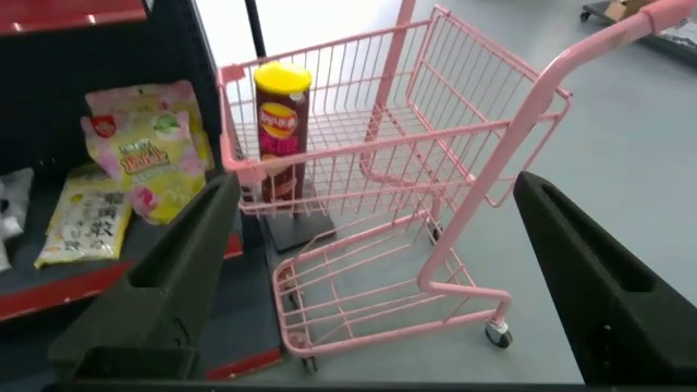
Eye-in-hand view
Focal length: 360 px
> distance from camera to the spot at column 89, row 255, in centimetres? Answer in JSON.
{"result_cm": 60.0}
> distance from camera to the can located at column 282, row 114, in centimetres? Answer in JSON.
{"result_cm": 42.8}
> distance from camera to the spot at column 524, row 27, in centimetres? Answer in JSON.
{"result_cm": 269.0}
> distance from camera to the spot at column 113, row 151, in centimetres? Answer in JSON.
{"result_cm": 57.9}
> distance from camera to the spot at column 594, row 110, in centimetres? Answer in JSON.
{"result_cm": 183.5}
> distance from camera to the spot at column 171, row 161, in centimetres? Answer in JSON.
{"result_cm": 59.2}
